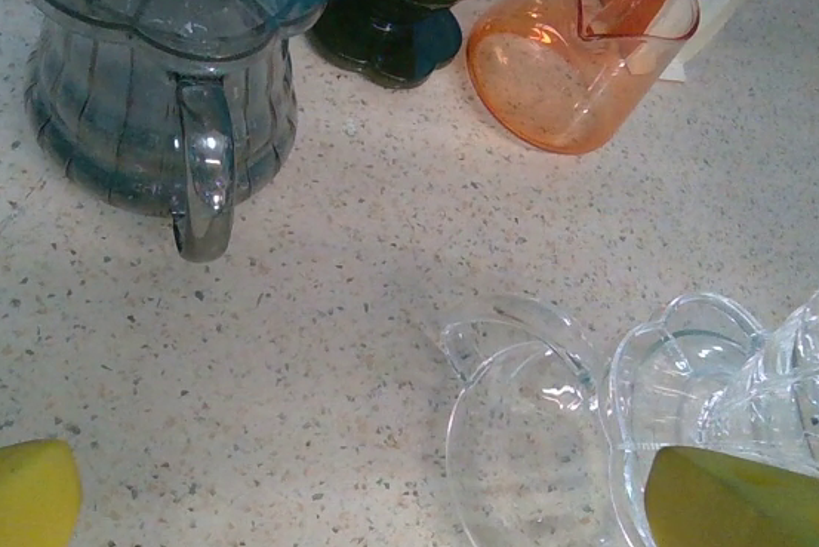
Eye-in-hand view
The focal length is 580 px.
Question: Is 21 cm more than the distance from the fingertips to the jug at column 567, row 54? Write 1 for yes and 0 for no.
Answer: 0

